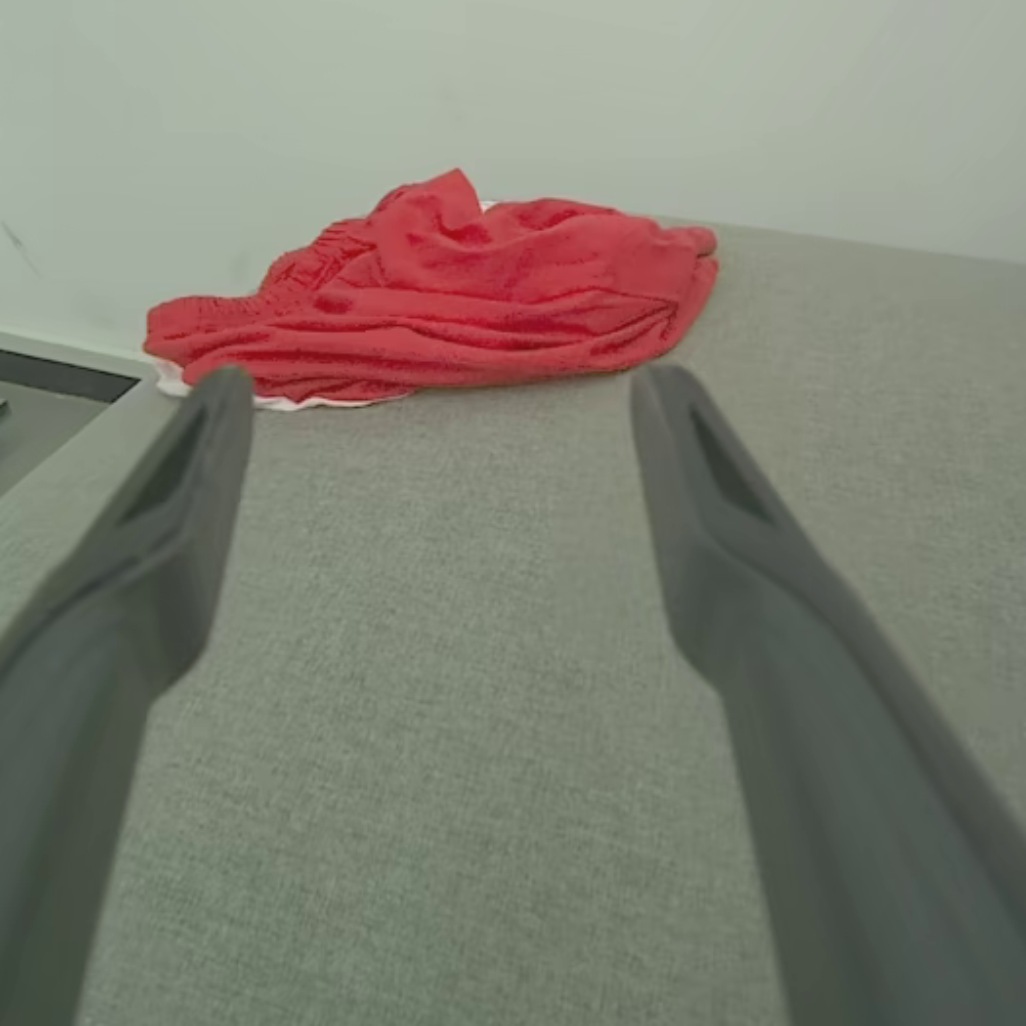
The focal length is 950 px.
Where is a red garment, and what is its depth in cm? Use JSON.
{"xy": [440, 294], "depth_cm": 38.9}
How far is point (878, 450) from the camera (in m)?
0.335
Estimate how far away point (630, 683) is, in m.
0.263
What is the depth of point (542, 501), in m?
0.323
